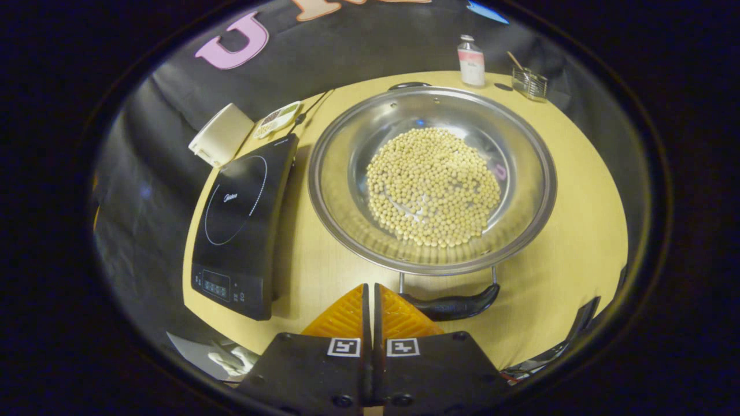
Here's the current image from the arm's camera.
Point 425,118 sits 251 mm from the camera.
The direct distance between point 486,178 and point 361,214 works out to 167 mm.
When point 240,237 and point 302,338 are compared by distance to the camera, the closer is point 302,338.
